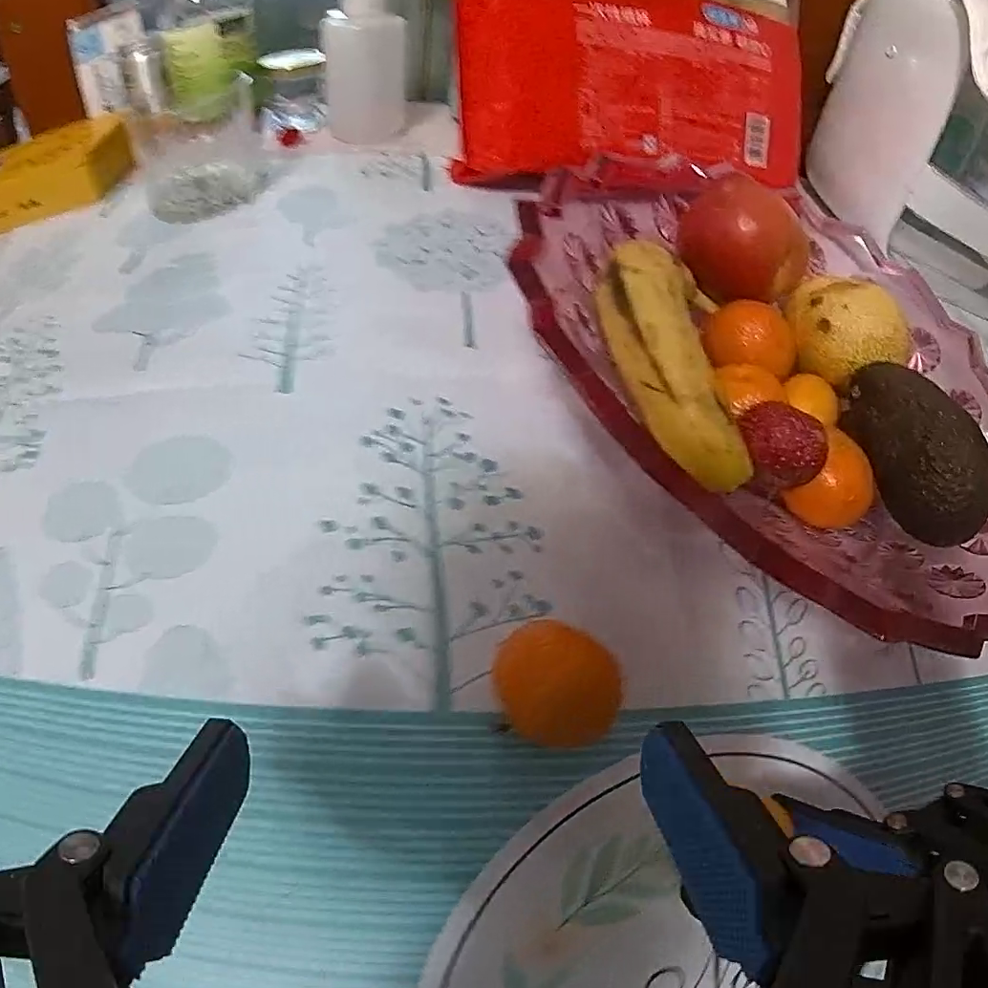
A laser rangefinder at the camera fires one pulse that strikes both the white bottle at pixel (361,71) and the deeper orange tangerine at pixel (557,682). Does the reflection off the white bottle at pixel (361,71) come back later?
yes

Looking from the camera, on which side of the deeper orange tangerine at pixel (557,682) would you find the white bottle at pixel (361,71), right or left?
left

If the camera's near clipping plane were pushed steadily outward, which of the deeper orange tangerine at pixel (557,682) or the white bottle at pixel (361,71) would get clipped first?
the deeper orange tangerine

Reading the photo row by row from the top, which of the deeper orange tangerine at pixel (557,682) or the white bottle at pixel (361,71) would you reach first?
the white bottle

Nudge the white bottle at pixel (361,71) a little leftward in the picture: are the deeper orange tangerine at pixel (557,682) and the white bottle at pixel (361,71) then closer together or further apart?
further apart

